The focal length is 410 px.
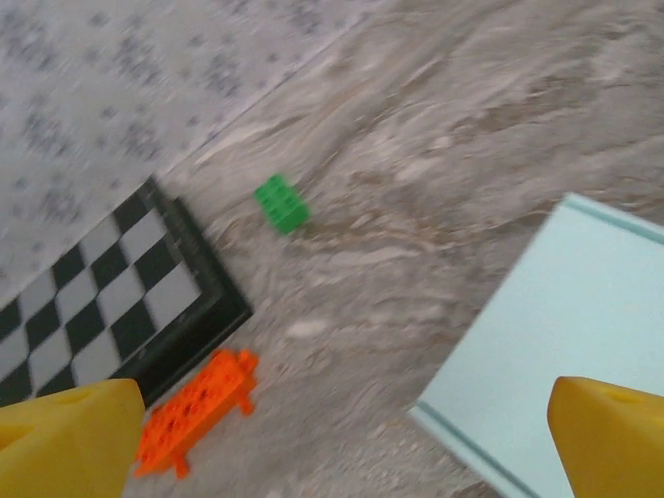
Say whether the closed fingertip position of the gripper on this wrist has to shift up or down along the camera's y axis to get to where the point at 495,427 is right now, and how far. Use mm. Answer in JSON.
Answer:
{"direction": "down", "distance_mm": 53}

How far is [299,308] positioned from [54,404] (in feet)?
0.802

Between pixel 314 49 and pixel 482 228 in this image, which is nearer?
pixel 482 228

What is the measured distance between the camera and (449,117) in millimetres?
349

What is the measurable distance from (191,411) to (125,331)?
8.8cm

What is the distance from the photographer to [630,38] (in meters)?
0.317

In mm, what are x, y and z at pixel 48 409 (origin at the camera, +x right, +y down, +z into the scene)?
(-54, 30, 75)

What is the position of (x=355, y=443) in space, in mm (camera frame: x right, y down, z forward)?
(12, 124, 260)

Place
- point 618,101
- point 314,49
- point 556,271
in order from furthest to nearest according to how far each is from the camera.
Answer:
1. point 314,49
2. point 618,101
3. point 556,271

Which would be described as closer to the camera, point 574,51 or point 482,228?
point 482,228

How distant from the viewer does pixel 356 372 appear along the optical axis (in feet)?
0.919

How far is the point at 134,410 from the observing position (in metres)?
0.091

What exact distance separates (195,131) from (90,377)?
0.928ft

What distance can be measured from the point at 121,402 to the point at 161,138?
0.426 meters

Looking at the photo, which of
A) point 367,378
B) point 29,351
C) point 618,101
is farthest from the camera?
point 29,351

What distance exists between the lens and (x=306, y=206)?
362 mm

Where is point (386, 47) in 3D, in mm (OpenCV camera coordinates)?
(51, -210, 421)

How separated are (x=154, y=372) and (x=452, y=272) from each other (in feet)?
0.778

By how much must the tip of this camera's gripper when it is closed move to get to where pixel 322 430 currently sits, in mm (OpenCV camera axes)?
(-11, 86, 179)

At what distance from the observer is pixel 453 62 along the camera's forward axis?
1.231ft

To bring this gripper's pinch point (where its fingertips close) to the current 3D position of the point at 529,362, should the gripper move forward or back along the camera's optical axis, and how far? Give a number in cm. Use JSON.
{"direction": "forward", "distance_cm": 11.3}

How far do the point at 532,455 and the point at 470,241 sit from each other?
146mm

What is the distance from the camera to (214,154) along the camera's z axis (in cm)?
44.7

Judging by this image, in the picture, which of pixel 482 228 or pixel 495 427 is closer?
pixel 495 427

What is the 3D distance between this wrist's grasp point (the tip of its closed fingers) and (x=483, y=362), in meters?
0.146

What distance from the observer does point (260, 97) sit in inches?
18.14

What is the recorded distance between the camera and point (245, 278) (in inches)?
13.91
